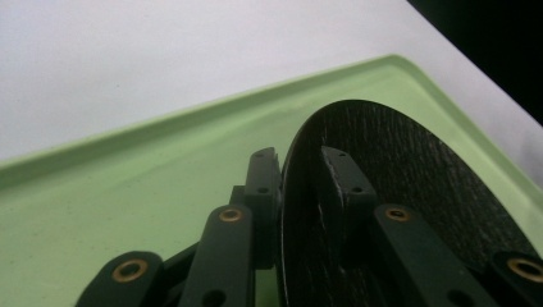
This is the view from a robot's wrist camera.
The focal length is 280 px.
I need the actual distance from the spot at pixel (158, 88) to the spot at pixel (323, 65), not the on-screen one. I need it in inches. No need to be exact. -> 6 inches.
Work out how far the spot at pixel (71, 155) is from the spot at pixel (333, 221). I need it in inches. No need to be exact. -> 4 inches.
If I drew a straight line from the spot at pixel (451, 106) to the spot at pixel (373, 212), how long would it be (inches)? No need to be exact. -> 11 inches.
What is the depth value of the spot at pixel (373, 212) (inches)? No need to be exact. -> 3 inches.
How far back from the lens is the spot at pixel (451, 106) (inches)? No need to be exact. -> 11 inches.
Camera-to-spot at pixel (323, 65) range (inches)? No need to be exact. -> 9 inches.
How far does the spot at pixel (71, 155) lie from the point of view of this shot (inches)? No need to be exact. -> 4 inches.
the spot at pixel (158, 88) or the spot at pixel (163, 165) nearer to camera -> The spot at pixel (163, 165).
